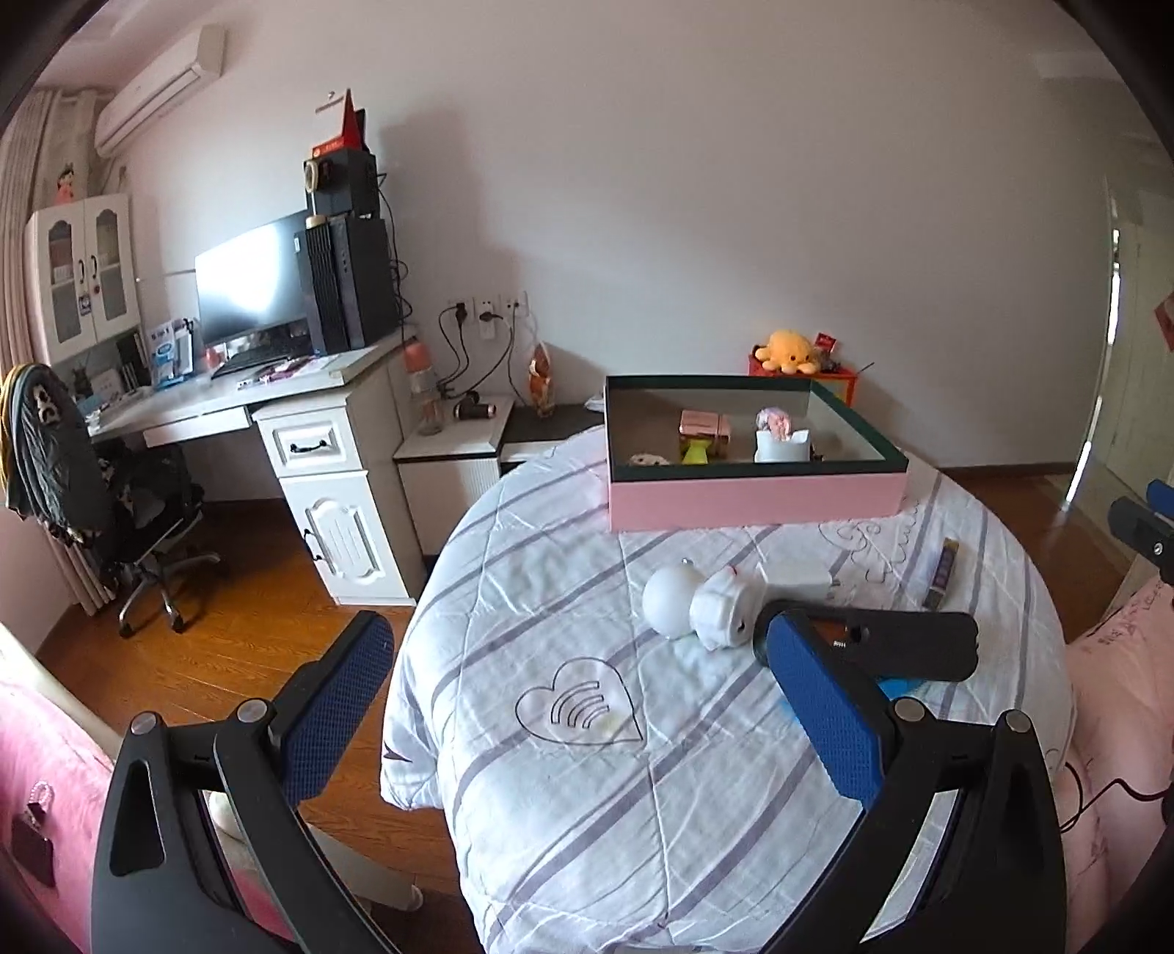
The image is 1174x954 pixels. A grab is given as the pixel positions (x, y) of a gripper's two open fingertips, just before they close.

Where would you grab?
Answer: [[922, 567], [957, 584]]

